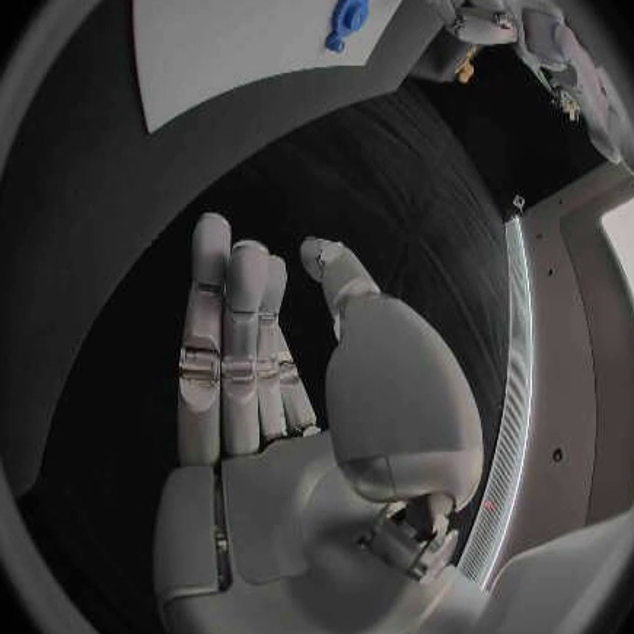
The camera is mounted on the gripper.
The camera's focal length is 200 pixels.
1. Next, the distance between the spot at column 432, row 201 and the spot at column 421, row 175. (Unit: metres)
0.175
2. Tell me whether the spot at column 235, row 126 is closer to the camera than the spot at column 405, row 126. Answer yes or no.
Yes
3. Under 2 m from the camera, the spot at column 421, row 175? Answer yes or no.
Yes
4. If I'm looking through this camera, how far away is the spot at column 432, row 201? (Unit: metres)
1.178
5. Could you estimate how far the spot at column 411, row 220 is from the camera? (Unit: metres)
1.037
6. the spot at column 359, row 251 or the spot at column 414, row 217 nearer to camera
spot at column 359, row 251
